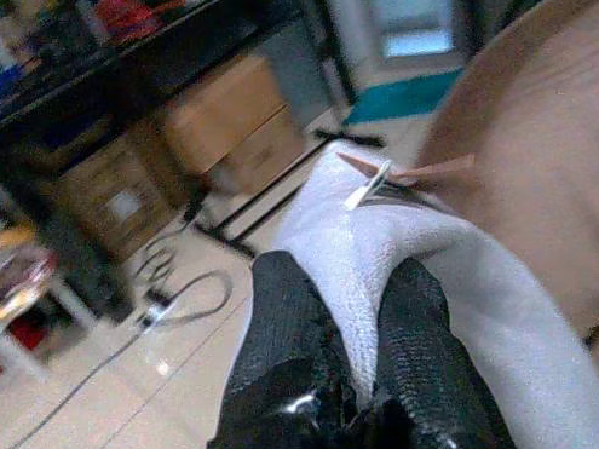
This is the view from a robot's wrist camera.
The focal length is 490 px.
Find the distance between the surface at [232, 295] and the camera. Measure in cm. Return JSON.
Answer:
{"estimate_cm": 141.8}
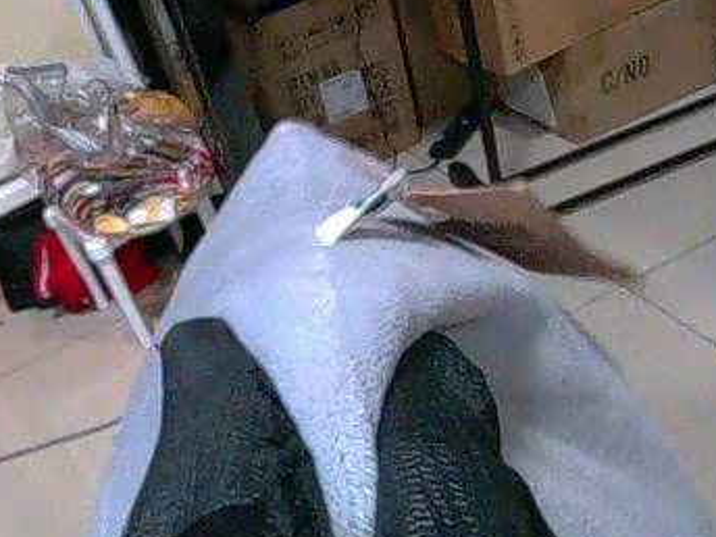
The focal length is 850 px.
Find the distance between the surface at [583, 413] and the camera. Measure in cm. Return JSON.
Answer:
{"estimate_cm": 12.3}
